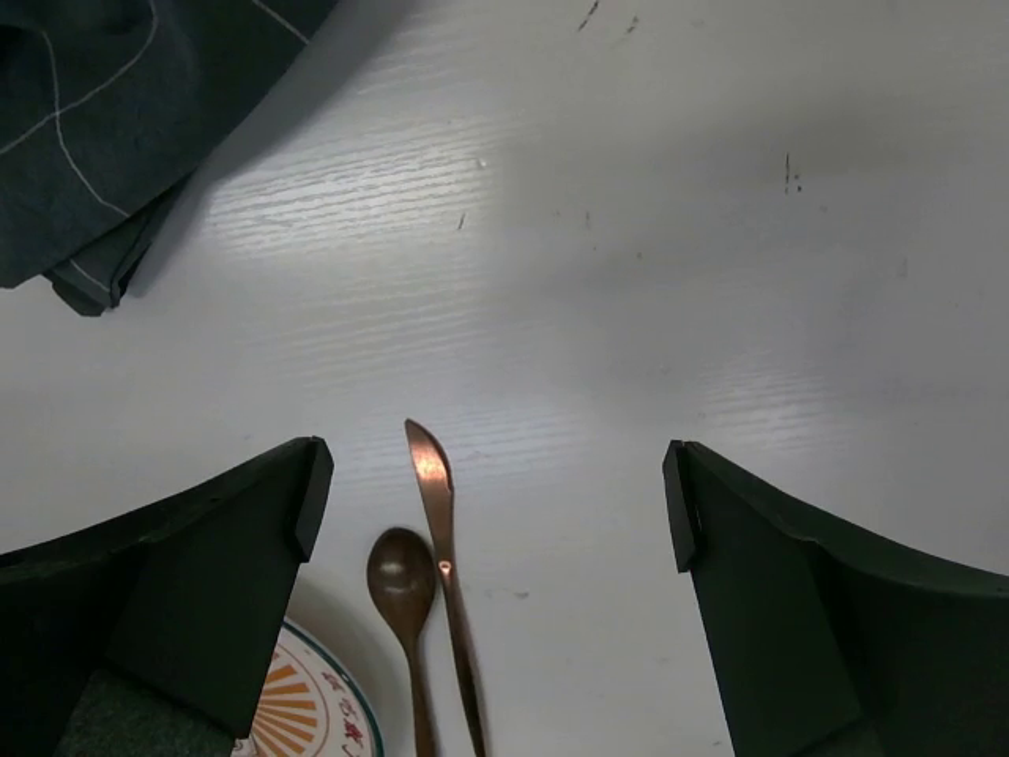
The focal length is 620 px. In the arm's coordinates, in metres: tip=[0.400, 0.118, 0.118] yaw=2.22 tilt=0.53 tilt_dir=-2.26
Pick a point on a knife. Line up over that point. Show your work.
Knife: at (432, 469)
Going straight down, the gripper lands at: (540, 333)
Error right in the picture ≈ -0.047 m
Error up in the picture ≈ -0.064 m
Picture right, in the arm's axes = (cos(yaw), sin(yaw)) = (cos(2.22), sin(2.22)) = (-0.605, 0.797)
Picture up, in the arm's axes = (-sin(yaw), cos(yaw)) = (-0.797, -0.605)
Move = error right * picture right + error up * picture up = -0.047 * (-0.605, 0.797) + (-0.064) * (-0.797, -0.605) = (0.079, 0.001) m
Goal = tip + move = (0.400, 0.118) + (0.079, 0.001) = (0.479, 0.119) m
Length of the move = sqrt(0.079^2 + 0.001^2) = 0.079 m
Lined up before moving (within 0.02 m)? 0.079 >= 0.02, so no
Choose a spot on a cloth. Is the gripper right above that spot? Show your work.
Cloth: at (120, 90)
Going straight down, the gripper lands at: (540, 333)
Error right in the picture ≈ -0.135 m
Error up in the picture ≈ 0.087 m
Picture right, in the arm's axes = (cos(yaw), sin(yaw)) = (cos(2.22), sin(2.22)) = (-0.605, 0.797)
Picture up, in the arm's axes = (-sin(yaw), cos(yaw)) = (-0.797, -0.605)
Move = error right * picture right + error up * picture up = -0.135 * (-0.605, 0.797) + 0.087 * (-0.797, -0.605) = (0.012, -0.160) m
Goal = tip + move = (0.400, 0.118) + (0.012, -0.160) = (0.412, -0.042) m
Length of the move = sqrt(0.012^2 + (-0.160)^2) = 0.160 m
Lined up (within 0.02 m)? 0.160 >= 0.02, so no
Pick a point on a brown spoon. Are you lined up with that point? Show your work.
Brown spoon: at (401, 563)
Going straight down, the gripper lands at: (540, 333)
Error right in the picture ≈ -0.063 m
Error up in the picture ≈ -0.111 m
Picture right, in the arm's axes = (cos(yaw), sin(yaw)) = (cos(2.22), sin(2.22)) = (-0.605, 0.797)
Picture up, in the arm's axes = (-sin(yaw), cos(yaw)) = (-0.797, -0.605)
Move = error right * picture right + error up * picture up = -0.063 * (-0.605, 0.797) + (-0.111) * (-0.797, -0.605) = (0.127, 0.017) m
Goal = tip + move = (0.400, 0.118) + (0.127, 0.017) = (0.527, 0.135) m
Length of the move = sqrt(0.127^2 + 0.017^2) = 0.128 m
Lined up (within 0.02 m)? 0.128 >= 0.02, so no
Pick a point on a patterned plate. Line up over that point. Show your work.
Patterned plate: at (312, 713)
Going straight down, the gripper lands at: (540, 333)
Error right in the picture ≈ -0.122 m
Error up in the picture ≈ -0.221 m
Picture right, in the arm's axes = (cos(yaw), sin(yaw)) = (cos(2.22), sin(2.22)) = (-0.605, 0.797)
Picture up, in the arm's axes = (-sin(yaw), cos(yaw)) = (-0.797, -0.605)
Move = error right * picture right + error up * picture up = -0.122 * (-0.605, 0.797) + (-0.221) * (-0.797, -0.605) = (0.250, 0.036) m
Goal = tip + move = (0.400, 0.118) + (0.250, 0.036) = (0.650, 0.154) m
Length of the move = sqrt(0.250^2 + 0.036^2) = 0.253 m
Lined up before moving (within 0.02 m)? 0.253 >= 0.02, so no
